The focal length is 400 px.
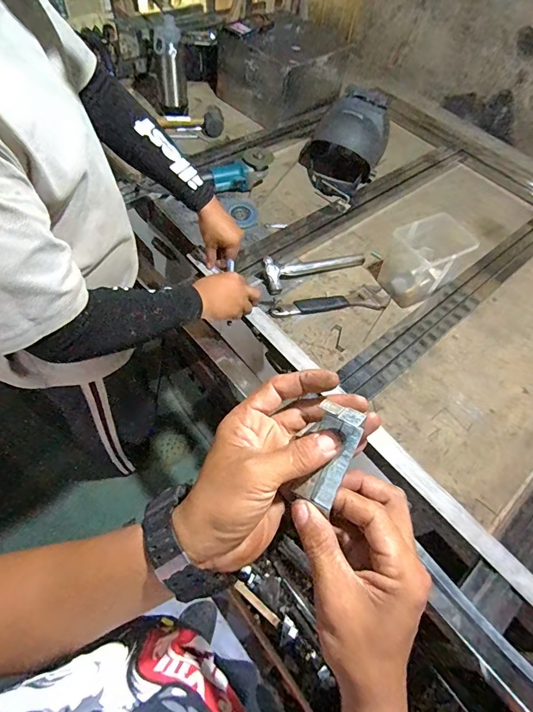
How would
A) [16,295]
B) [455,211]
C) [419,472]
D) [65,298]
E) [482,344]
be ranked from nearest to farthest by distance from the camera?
[16,295] < [65,298] < [419,472] < [482,344] < [455,211]

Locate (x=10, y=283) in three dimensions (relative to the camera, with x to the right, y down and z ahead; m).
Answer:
(-0.260, -0.073, 0.406)

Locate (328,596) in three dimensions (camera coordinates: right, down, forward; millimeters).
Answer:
(39, 153, 256)

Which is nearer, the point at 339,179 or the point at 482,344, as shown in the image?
the point at 482,344

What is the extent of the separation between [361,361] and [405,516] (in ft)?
1.888

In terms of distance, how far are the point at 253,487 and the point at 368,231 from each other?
98.8cm

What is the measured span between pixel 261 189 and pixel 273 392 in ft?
3.249

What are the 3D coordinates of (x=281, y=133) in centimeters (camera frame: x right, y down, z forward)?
(4.8, -69.6, 125.6)

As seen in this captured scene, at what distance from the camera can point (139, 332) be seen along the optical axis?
0.586 meters

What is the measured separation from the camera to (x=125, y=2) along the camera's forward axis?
5.603 feet

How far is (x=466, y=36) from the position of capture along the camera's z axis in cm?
176.5

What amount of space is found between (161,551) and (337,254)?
2.984 ft

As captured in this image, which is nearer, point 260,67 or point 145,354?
point 145,354

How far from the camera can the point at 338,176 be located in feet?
3.942

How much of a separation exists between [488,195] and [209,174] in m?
0.839

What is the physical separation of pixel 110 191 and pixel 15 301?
9.76 inches

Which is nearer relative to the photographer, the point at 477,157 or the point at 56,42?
the point at 56,42

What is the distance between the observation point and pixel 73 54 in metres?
0.595

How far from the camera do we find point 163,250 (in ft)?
3.973

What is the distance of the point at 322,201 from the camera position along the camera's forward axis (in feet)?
3.759

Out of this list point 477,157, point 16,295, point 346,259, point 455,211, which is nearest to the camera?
point 16,295

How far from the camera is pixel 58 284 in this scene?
448mm

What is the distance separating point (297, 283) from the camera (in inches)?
38.07
